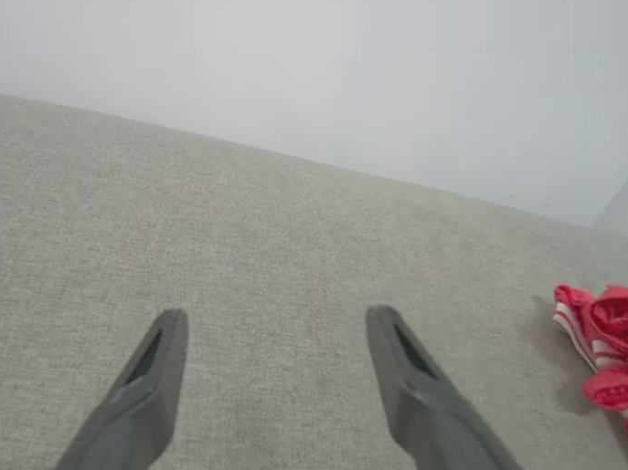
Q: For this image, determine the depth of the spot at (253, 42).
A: 55.1 centimetres
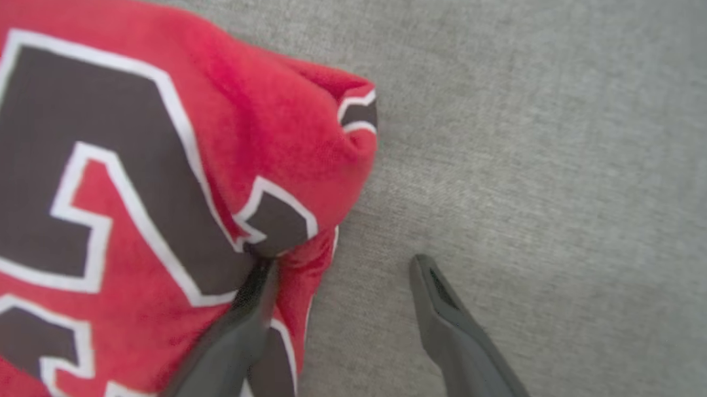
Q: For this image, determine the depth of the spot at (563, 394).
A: 10.1 centimetres
